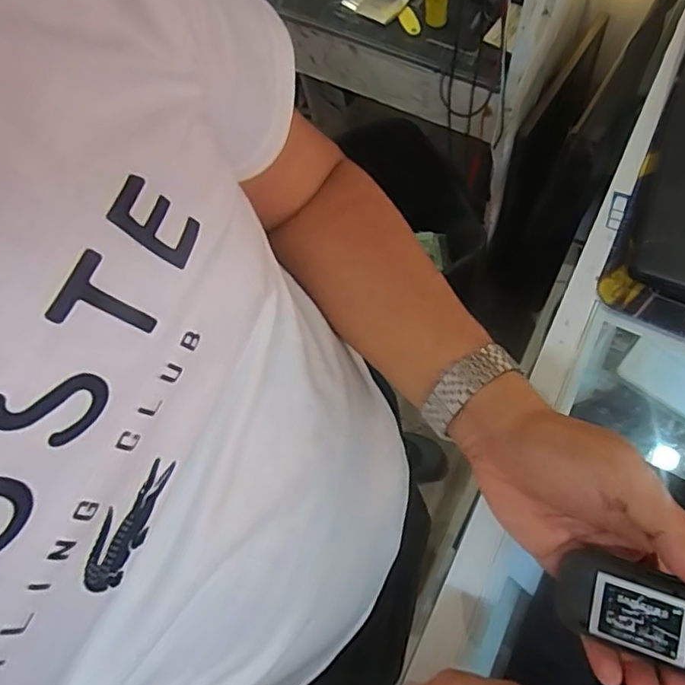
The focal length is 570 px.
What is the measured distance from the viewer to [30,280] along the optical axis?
19.2cm

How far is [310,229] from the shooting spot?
0.393 m

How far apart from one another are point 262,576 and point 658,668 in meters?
0.206

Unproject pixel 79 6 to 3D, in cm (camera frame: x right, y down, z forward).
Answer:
(-8.4, -11.1, 19.7)

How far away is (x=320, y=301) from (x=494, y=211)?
0.855m

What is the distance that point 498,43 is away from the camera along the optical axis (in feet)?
2.827

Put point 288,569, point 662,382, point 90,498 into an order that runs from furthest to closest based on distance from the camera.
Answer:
point 662,382 → point 288,569 → point 90,498

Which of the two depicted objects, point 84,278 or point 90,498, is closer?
point 84,278

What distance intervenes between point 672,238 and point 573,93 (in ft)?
3.067

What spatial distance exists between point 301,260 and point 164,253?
169 millimetres

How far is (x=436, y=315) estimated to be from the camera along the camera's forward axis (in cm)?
35.2

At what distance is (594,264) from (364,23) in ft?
2.357

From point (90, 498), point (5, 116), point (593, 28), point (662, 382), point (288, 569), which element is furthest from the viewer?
point (593, 28)

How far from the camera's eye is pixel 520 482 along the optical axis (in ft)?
1.014

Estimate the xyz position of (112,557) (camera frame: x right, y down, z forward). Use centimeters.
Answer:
(-8.9, 8.5, 25.8)

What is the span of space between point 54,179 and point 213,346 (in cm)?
9.5

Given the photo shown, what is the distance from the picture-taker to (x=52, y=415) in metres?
0.212

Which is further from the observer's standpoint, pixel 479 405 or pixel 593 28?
pixel 593 28

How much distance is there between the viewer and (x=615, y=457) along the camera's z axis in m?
0.268

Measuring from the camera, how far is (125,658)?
10.94 inches

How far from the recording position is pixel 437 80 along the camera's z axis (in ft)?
2.977

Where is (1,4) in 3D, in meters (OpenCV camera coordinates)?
(-0.098, -0.100, 0.180)

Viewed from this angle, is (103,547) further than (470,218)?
No
